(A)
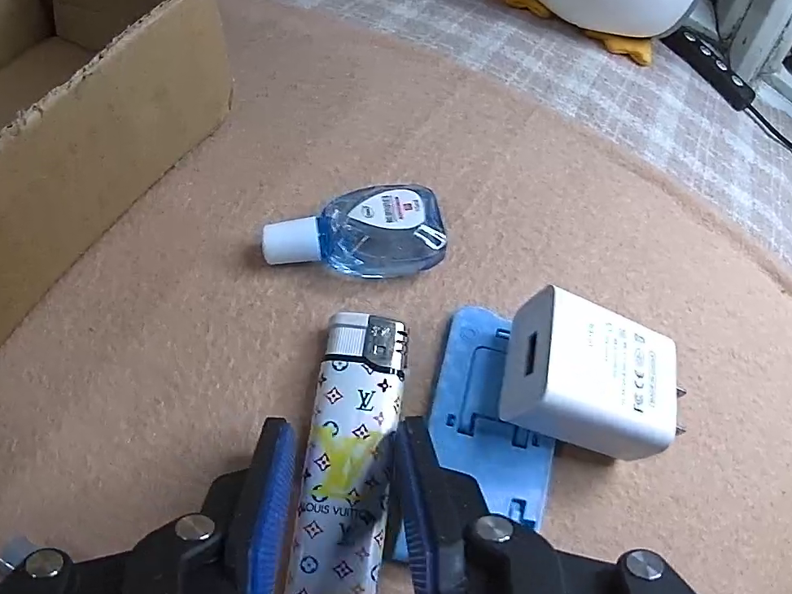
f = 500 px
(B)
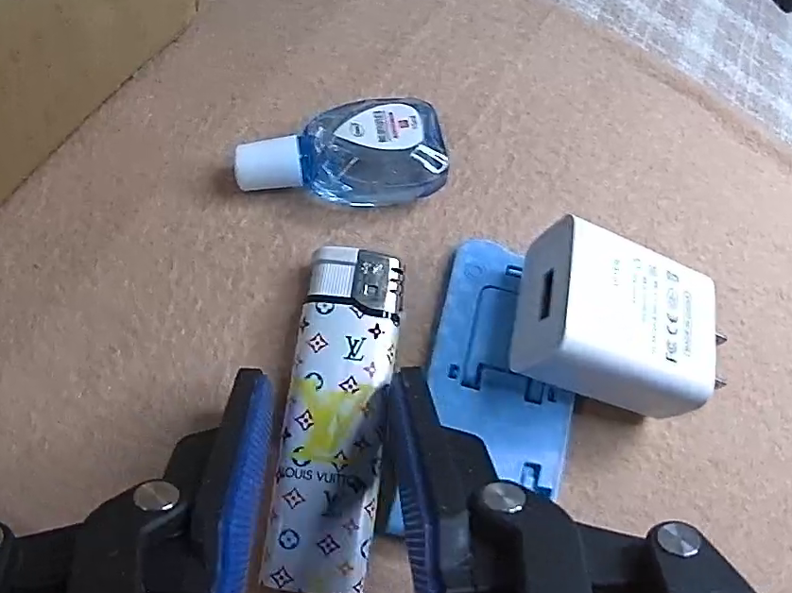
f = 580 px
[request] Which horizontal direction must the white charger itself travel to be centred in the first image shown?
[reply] left
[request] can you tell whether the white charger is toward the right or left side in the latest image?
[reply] right
